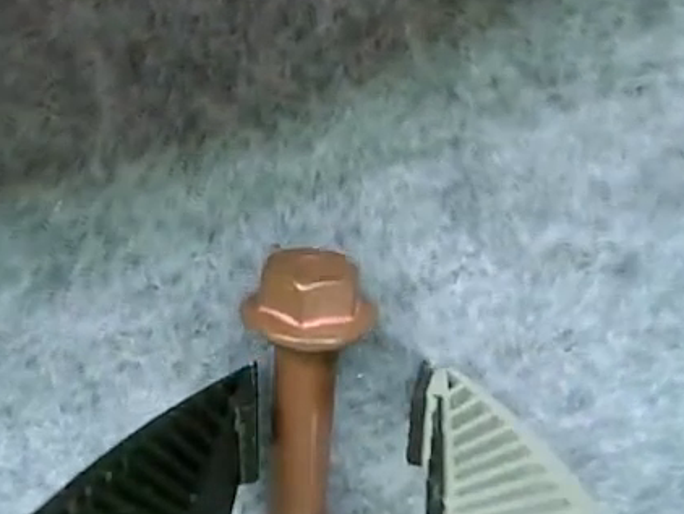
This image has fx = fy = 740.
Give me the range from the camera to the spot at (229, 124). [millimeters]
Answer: 102 mm
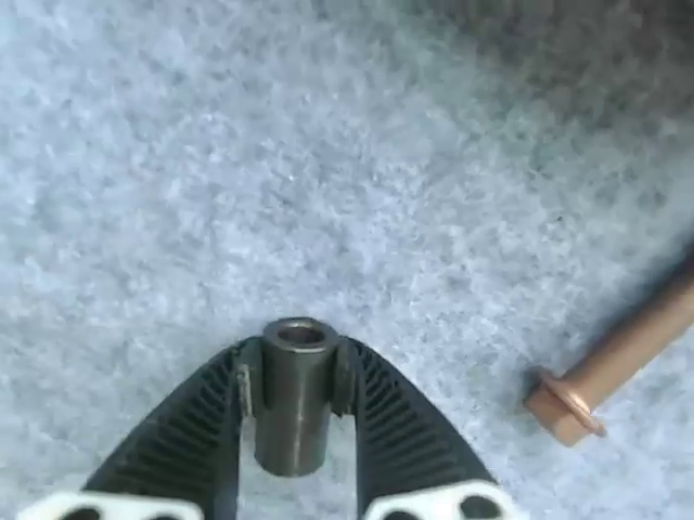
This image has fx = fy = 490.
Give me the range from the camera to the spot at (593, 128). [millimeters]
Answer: 124 mm
